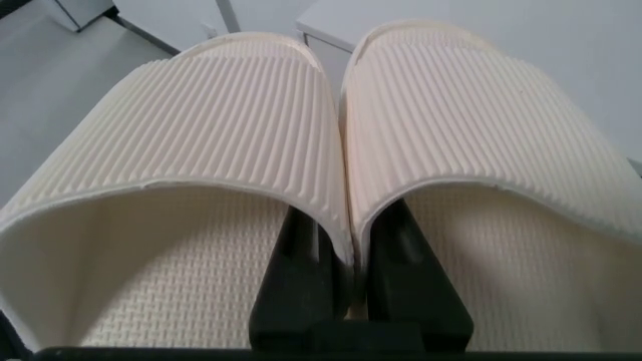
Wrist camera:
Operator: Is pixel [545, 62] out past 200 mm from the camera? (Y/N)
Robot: Y
